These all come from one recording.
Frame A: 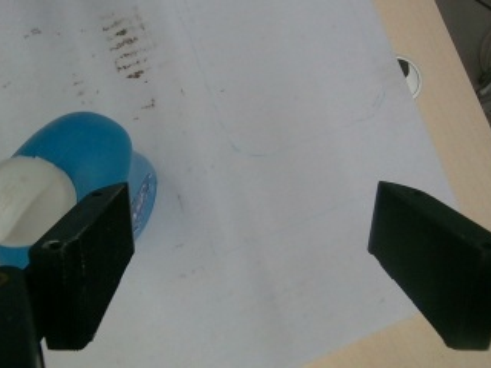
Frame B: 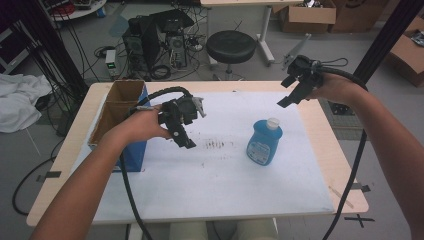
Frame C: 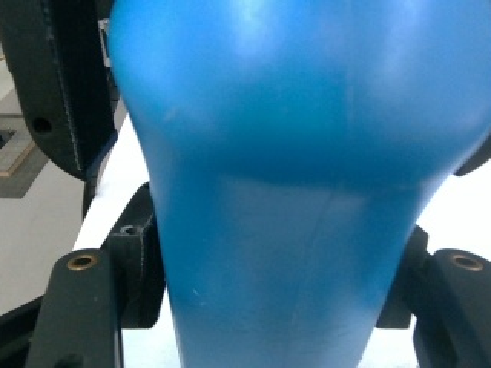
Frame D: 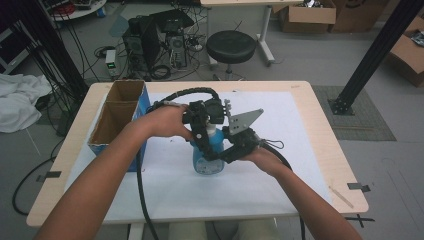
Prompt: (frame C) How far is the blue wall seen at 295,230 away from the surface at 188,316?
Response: 38 millimeters

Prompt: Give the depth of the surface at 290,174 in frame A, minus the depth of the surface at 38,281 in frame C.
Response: -637 millimeters

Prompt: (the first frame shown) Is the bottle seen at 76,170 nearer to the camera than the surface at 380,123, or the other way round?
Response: the bottle seen at 76,170

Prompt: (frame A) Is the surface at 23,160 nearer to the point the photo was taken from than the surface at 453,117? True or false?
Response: true

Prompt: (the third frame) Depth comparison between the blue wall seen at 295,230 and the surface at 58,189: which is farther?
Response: the surface at 58,189

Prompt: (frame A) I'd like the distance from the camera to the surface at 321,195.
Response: 333 millimeters

